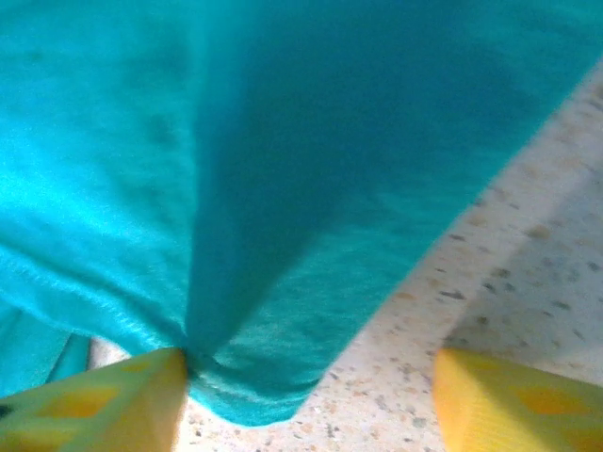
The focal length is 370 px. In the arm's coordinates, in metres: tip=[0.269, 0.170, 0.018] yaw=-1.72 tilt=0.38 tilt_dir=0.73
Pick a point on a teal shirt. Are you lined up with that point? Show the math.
Teal shirt: pixel (284, 188)
Spot straight below the gripper: (314, 356)
Gap right in the picture ≈ -0.006 m
Gap up in the picture ≈ 0.044 m
Picture right, in the arm's axes = (cos(yaw), sin(yaw)) = (cos(-1.72), sin(-1.72)) = (-0.149, -0.989)
Picture up, in the arm's axes = (-sin(yaw), cos(yaw)) = (0.989, -0.149)
Move = gap right · picture right + gap up · picture up = -0.006 · (-0.149, -0.989) + 0.044 · (0.989, -0.149) = (0.044, -0.001) m
Goal = tip + move = (0.269, 0.170) + (0.044, -0.001) = (0.313, 0.169) m
Length of the move = √(0.044² + (-0.001)²) = 0.044 m
Lined up (within 0.02 m)? 0.044 ≥ 0.02, so no
